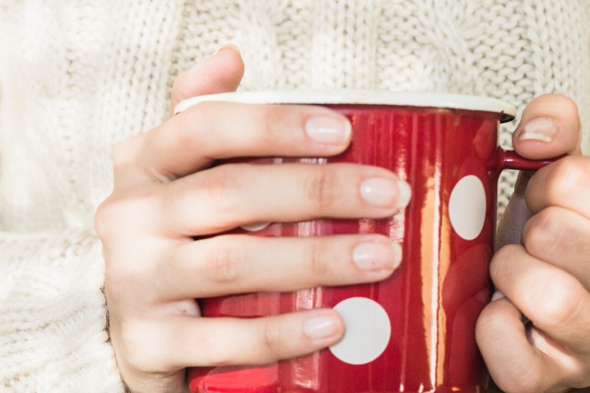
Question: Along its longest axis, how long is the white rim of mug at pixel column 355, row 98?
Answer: 9.1 cm

